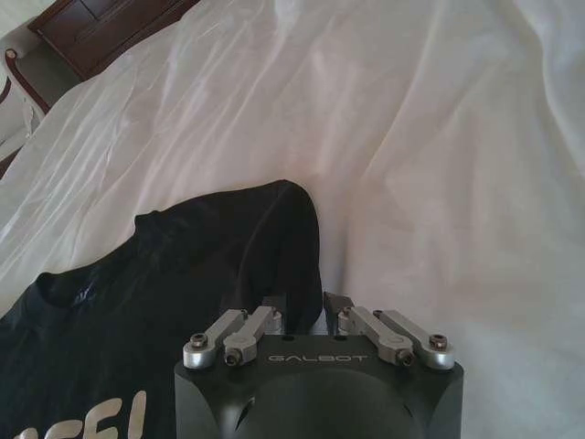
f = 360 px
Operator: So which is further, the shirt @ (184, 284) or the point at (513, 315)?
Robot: shirt @ (184, 284)
